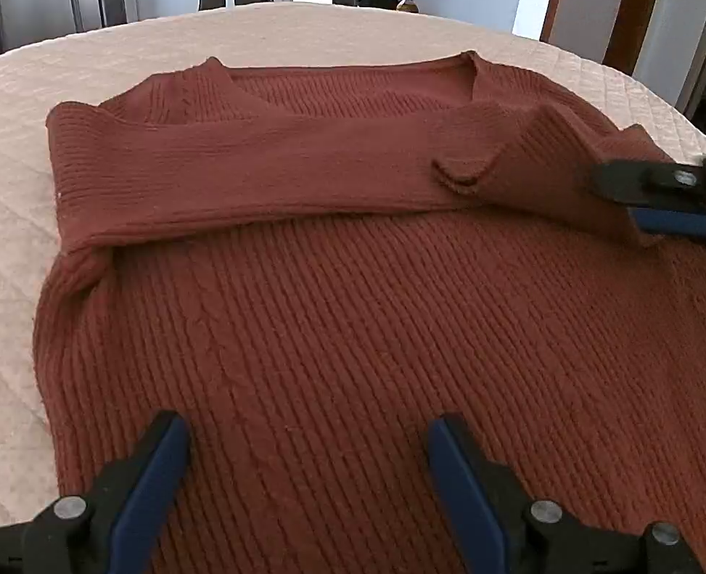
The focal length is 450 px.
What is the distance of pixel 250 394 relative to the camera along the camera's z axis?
0.117 m

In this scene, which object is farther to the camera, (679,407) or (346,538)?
(679,407)

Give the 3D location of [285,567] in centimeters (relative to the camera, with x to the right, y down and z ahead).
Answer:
(-1.4, 6.5, 8.8)

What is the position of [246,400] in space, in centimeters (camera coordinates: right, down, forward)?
(-2.8, 3.1, 11.5)

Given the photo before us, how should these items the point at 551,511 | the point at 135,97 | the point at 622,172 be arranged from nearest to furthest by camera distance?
the point at 551,511
the point at 622,172
the point at 135,97

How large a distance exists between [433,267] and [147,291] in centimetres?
9.7

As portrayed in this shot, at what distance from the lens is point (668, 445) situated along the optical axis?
11.6 cm

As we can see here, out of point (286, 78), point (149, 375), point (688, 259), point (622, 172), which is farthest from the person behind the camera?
point (286, 78)

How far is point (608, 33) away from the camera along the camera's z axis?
212.9cm

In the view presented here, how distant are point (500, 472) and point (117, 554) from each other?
7.7 centimetres

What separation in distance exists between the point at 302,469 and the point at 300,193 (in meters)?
0.104

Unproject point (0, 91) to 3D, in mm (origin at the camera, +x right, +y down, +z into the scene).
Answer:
(-286, -167, 258)

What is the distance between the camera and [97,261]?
13.2cm

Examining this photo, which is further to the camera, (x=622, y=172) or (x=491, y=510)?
(x=622, y=172)

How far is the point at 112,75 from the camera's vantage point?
10.60 inches

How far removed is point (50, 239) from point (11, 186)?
0.204ft

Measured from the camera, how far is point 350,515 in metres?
0.099

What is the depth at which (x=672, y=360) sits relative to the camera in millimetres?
141

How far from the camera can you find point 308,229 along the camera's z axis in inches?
6.32

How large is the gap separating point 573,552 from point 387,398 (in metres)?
0.068

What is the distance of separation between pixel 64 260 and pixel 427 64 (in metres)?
0.269

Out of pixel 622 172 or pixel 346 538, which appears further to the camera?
pixel 622 172

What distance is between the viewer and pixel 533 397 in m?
0.125
